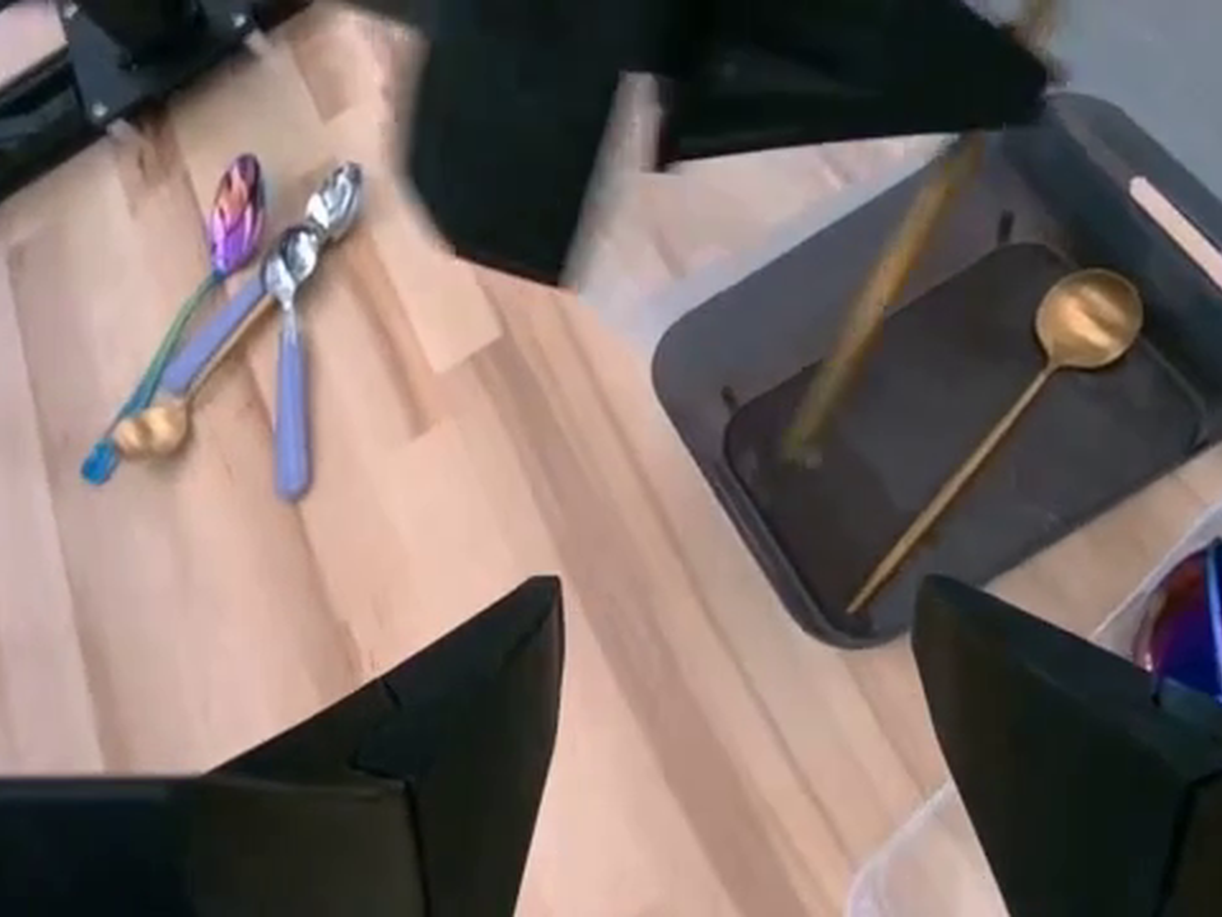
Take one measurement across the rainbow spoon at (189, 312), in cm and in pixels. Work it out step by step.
Physical size ~ 20.0 cm
Opposite edges: (108, 480), (261, 166)
Apparent size = sqrt((261 - 108)**2 + (480 - 166)**2) = 349 px
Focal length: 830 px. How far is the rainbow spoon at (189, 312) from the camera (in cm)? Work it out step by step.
Distance = focal length * physical size / apparent size = 830 * 20.0 / 349 = 47.6 cm
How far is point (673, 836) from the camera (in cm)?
33.6
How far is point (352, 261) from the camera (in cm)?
47.1
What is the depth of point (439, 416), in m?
0.425
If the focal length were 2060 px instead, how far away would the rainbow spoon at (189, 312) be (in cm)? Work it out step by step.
Distance = focal length * physical size / apparent size = 2060 * 20.0 / 349 = 118.1 cm
